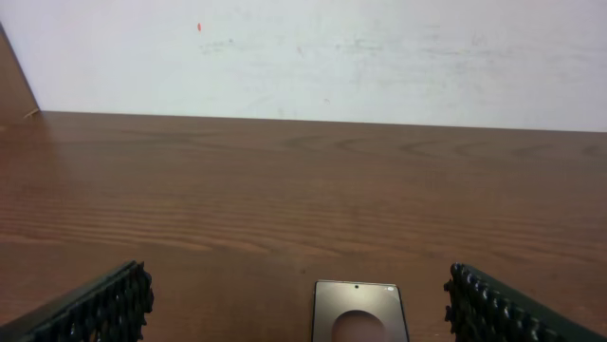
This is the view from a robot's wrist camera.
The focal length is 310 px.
Query: If I'm looking through this camera, how far away is the pale wall seen at (303, 52)? Give it in cm. Round it.
Result: 55
Query: camera to point (450, 15) distance pls
Give it in cm. Round it.
Result: 51
Query: the camera and point (450, 147) less than 100 centimeters apart?
Result: Yep.
